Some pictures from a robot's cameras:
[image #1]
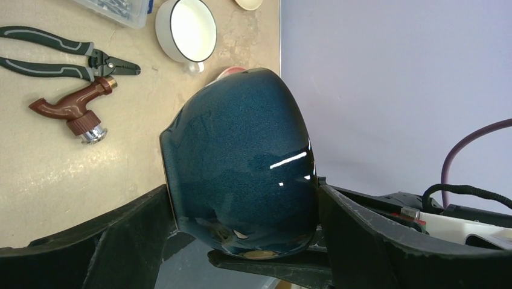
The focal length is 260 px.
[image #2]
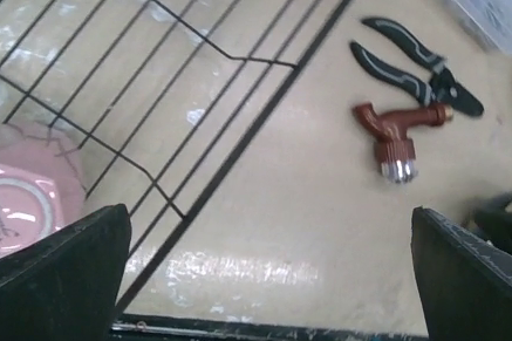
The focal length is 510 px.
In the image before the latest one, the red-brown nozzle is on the left.
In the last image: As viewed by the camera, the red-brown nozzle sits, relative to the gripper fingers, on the right.
